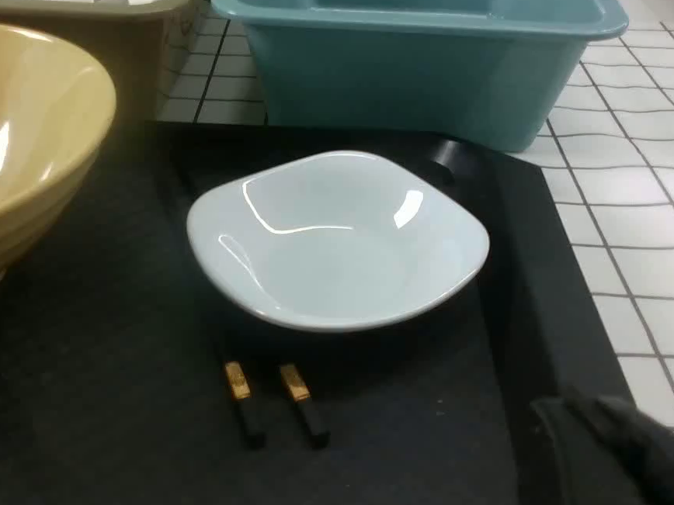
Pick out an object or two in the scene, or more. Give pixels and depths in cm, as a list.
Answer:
- chopsticks (246, 415): 28.2 cm
- tray (43, 409): 28.6 cm
- dish (337, 240): 37.0 cm

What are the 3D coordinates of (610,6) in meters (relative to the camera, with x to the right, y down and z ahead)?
(0.166, -0.150, 0.438)

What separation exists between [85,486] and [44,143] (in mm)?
178

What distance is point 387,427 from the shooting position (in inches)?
11.26

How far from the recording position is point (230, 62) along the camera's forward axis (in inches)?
22.51

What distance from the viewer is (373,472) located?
0.27 metres

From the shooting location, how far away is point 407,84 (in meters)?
0.43

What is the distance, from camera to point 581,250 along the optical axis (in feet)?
1.26

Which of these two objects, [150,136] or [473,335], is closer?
[473,335]

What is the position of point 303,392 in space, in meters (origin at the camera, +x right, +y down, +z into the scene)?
(-0.014, 0.058, 0.292)

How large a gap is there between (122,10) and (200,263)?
6.61 inches

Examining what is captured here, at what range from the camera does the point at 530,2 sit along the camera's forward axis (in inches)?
22.75

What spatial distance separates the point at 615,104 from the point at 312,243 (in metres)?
0.29

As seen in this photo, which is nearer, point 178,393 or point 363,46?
point 178,393

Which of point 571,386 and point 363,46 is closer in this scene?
point 571,386

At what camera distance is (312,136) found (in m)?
0.46

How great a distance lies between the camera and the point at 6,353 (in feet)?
1.02

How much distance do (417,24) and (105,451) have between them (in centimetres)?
26.9
